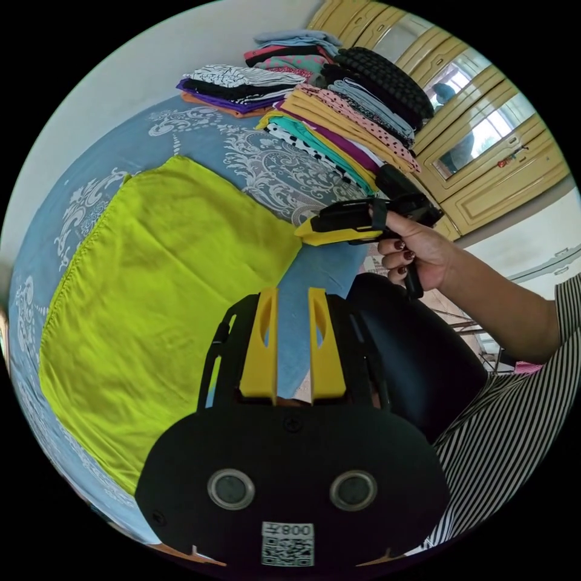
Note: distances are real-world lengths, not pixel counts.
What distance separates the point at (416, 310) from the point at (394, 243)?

18.1 centimetres

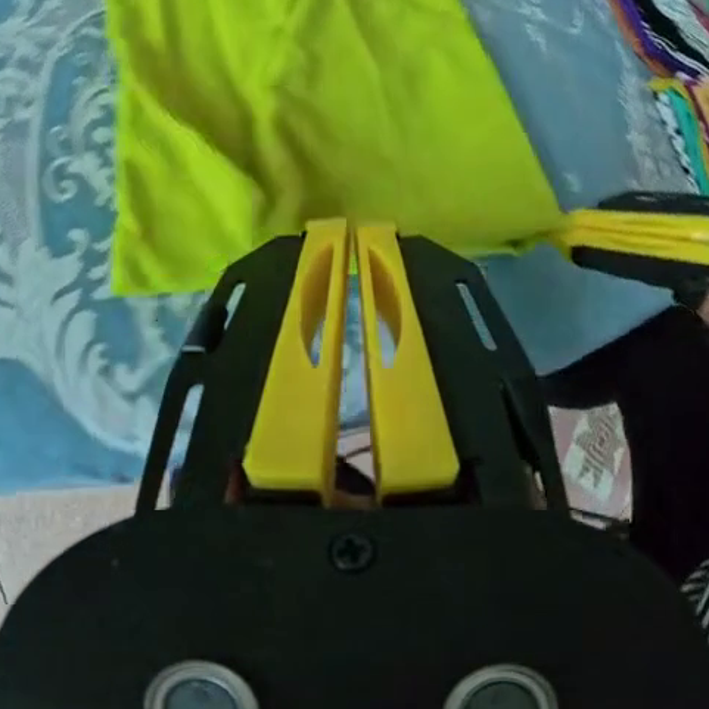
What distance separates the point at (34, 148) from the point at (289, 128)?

23.2 centimetres

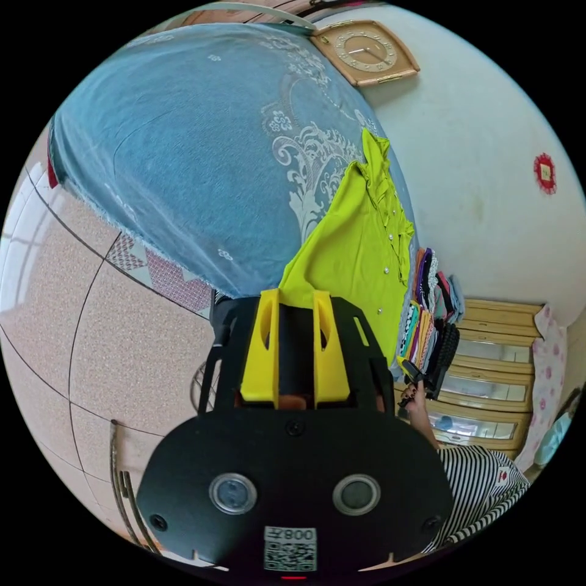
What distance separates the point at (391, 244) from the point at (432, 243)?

134.6 centimetres

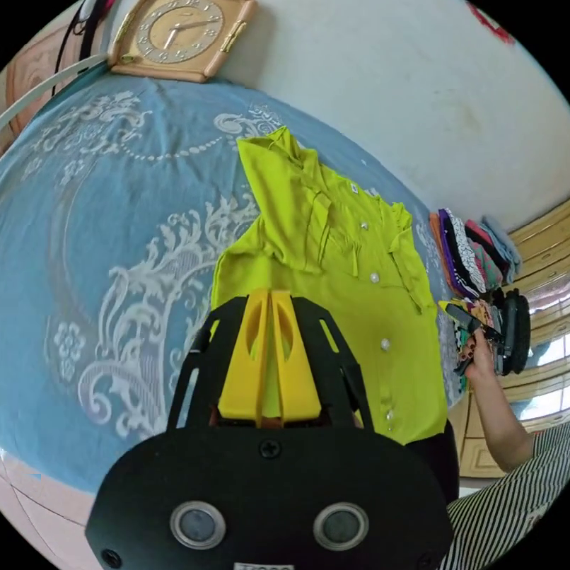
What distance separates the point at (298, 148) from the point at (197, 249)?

43.6 centimetres

